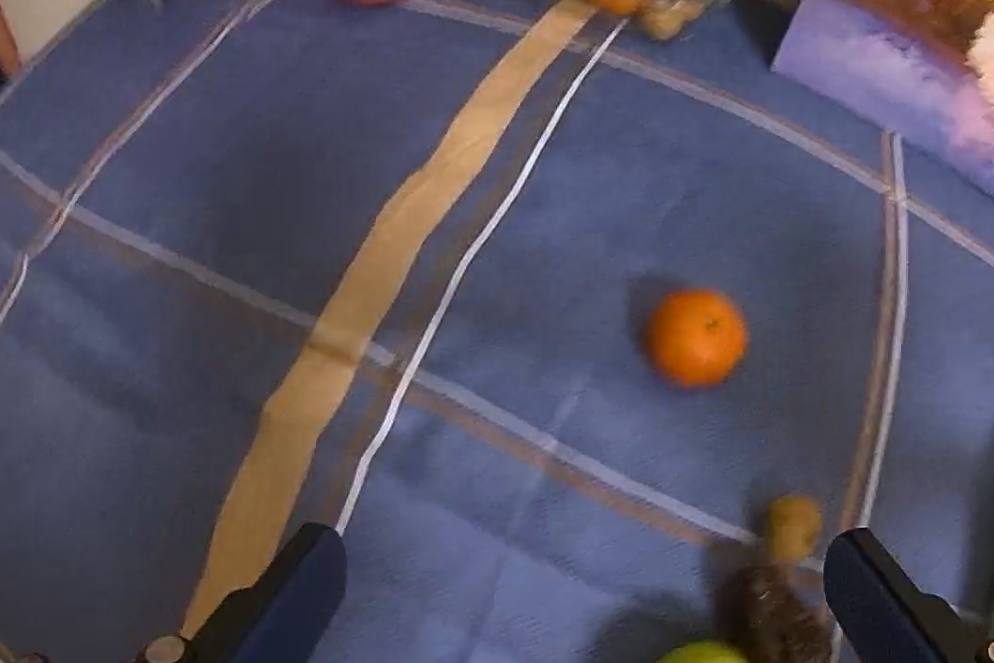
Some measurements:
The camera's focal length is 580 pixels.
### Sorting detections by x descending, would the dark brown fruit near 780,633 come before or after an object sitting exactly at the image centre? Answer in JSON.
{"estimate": "before"}

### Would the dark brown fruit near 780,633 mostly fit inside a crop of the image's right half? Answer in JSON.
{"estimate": "yes"}

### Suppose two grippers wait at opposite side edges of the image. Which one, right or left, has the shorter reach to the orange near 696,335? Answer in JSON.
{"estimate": "right"}

